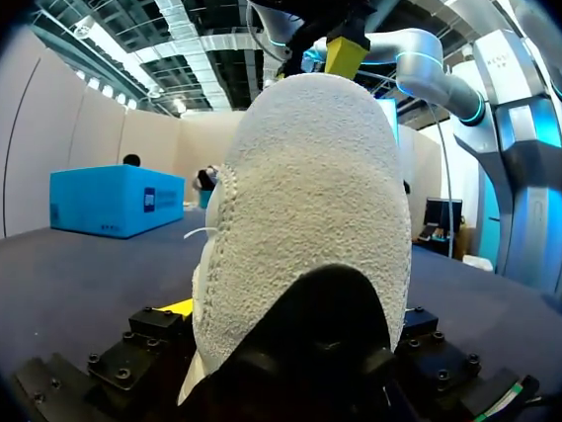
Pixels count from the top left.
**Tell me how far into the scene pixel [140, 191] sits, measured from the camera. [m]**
0.369 m.

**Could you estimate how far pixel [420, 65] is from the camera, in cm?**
31.1 cm.

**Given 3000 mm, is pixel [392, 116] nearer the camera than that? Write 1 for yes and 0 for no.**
1

